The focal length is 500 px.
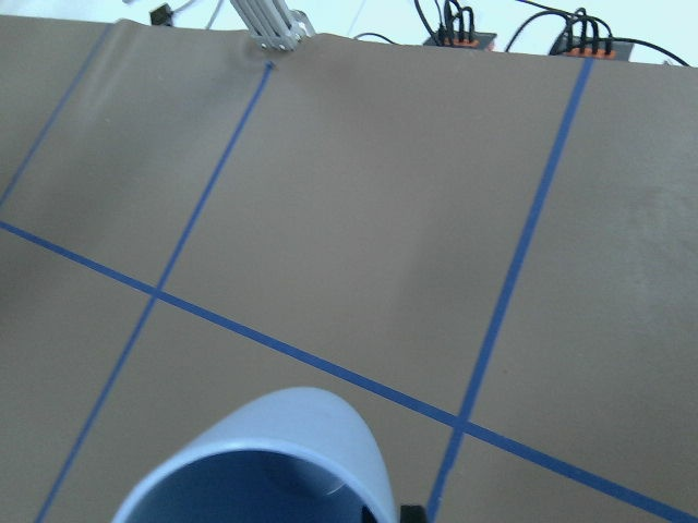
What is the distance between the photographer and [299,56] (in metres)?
0.652

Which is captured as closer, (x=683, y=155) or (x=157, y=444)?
(x=683, y=155)

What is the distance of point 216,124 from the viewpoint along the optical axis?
657 millimetres

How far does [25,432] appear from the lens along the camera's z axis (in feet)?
1.893

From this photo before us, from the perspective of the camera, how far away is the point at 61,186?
714 millimetres

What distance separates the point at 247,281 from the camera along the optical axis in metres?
0.553

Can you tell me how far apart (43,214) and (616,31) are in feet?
2.604

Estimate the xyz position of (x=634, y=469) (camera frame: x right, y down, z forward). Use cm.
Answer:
(21.5, 15.8, 37.8)

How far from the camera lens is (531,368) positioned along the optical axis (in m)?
0.427

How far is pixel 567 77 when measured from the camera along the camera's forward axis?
0.516 meters

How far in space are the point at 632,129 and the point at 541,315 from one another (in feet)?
0.663

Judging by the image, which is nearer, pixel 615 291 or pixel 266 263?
pixel 615 291

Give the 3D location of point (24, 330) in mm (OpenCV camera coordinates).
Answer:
(-411, 90, 635)

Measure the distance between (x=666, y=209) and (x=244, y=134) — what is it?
0.468 metres

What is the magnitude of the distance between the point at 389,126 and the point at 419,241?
0.147 meters

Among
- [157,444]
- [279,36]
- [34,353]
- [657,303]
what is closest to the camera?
[657,303]

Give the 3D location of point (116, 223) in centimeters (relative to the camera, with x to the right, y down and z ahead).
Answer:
(-30.2, -4.6, 65.1)

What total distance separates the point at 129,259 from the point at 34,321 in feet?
0.494

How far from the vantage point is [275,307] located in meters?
0.529

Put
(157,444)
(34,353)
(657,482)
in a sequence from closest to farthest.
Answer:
(657,482), (157,444), (34,353)

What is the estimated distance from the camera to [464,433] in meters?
0.426

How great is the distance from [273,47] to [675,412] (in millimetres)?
609
